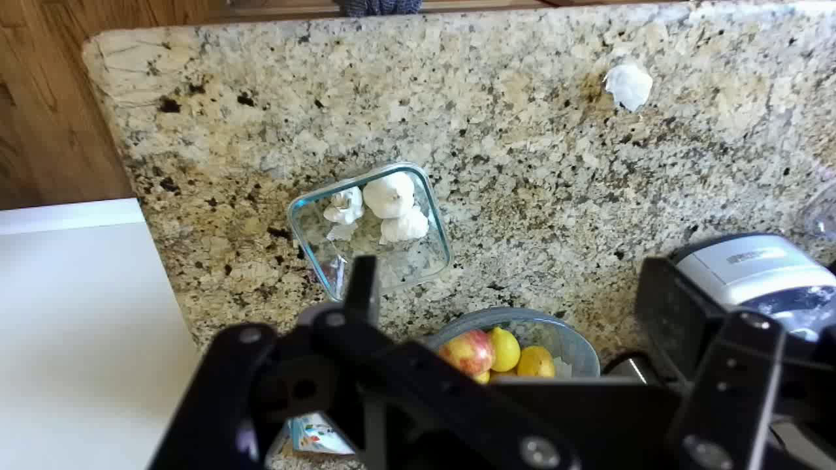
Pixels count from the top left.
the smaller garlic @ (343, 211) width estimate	5.1 cm.
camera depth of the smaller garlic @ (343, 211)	55.2 cm.
